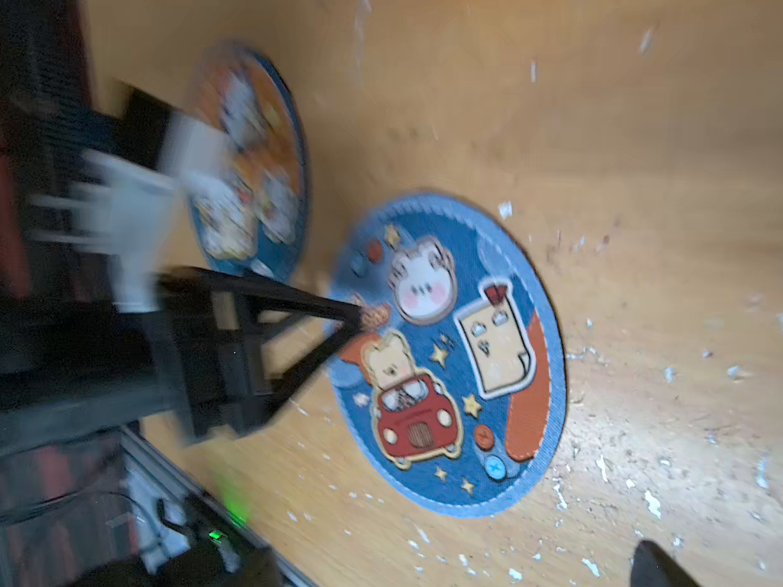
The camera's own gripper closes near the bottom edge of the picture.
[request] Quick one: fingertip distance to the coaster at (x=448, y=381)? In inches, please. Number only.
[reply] 5.9
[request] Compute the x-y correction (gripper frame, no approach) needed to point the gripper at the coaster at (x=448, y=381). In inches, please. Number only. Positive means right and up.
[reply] [0.1, -1.9]
